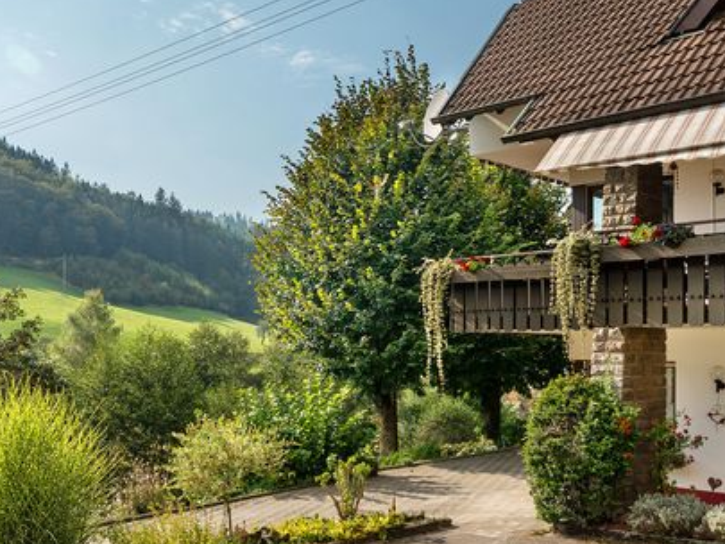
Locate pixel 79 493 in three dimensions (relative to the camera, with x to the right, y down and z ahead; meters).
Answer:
(-3.40, 2.67, 9.28)

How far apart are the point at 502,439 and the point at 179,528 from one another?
19758 millimetres

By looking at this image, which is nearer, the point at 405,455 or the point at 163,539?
the point at 163,539

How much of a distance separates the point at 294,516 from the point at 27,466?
696 centimetres

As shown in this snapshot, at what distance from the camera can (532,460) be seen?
1283cm

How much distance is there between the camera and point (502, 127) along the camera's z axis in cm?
1715

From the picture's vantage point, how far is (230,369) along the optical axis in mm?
34777

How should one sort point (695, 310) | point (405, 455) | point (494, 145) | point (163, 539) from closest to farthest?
point (163, 539), point (695, 310), point (494, 145), point (405, 455)

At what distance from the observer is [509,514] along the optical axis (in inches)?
584

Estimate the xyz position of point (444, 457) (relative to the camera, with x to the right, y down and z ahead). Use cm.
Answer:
(265, 596, 2443)

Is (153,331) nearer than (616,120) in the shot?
No

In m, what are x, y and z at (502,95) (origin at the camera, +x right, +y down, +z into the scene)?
(2.98, -3.69, 16.93)

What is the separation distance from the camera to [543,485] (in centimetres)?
1265

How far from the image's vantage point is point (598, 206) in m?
16.6

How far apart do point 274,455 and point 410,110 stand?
14629mm

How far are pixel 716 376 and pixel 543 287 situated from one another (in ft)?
12.5

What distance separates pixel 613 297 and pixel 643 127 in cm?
294

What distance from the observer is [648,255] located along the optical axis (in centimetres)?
1255

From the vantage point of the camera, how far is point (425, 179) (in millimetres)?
24593

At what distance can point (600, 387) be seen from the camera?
12785mm

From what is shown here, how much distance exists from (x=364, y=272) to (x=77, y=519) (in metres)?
14.4

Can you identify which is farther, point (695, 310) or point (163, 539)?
point (695, 310)

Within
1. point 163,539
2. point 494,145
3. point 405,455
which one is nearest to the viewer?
point 163,539
